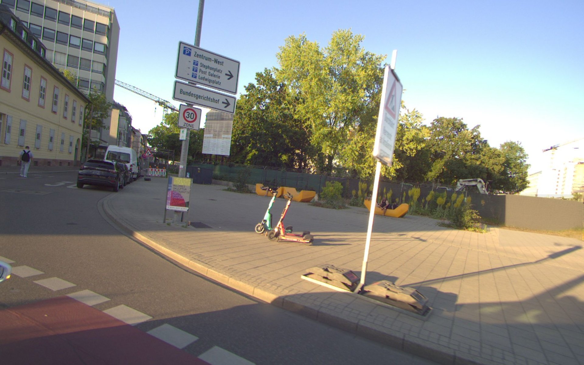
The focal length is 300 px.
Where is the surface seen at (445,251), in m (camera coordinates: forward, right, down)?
(9.68, 4.91, 1.87)

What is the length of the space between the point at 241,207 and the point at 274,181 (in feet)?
51.3

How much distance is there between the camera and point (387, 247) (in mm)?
8765

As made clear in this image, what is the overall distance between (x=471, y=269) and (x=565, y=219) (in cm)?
1751

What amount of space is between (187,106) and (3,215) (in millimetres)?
4835

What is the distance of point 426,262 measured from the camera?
745cm

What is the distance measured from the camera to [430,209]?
23020 mm

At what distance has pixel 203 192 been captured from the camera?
70.8 feet

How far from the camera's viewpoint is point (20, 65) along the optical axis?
75.2 feet

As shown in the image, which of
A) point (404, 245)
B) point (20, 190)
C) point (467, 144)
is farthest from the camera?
point (467, 144)

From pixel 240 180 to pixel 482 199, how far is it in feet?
65.3

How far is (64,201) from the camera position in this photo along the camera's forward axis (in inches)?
383

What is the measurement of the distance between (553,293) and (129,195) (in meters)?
15.2

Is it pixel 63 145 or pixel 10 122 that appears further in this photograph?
pixel 63 145

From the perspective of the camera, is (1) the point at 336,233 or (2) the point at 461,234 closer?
(1) the point at 336,233

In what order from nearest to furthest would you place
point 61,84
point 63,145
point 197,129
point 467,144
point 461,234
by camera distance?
point 197,129 → point 461,234 → point 61,84 → point 63,145 → point 467,144

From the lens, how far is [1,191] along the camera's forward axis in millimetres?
10003

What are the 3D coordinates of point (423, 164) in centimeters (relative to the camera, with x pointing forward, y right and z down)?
(5841, 2540, -501)

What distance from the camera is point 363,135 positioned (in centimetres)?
3927

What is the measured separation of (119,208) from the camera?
30.9 feet

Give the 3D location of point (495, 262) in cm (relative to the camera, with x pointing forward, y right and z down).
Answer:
(869, 584, 202)

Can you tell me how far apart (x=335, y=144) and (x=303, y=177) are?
11.6 metres

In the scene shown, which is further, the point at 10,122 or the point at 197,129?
the point at 10,122
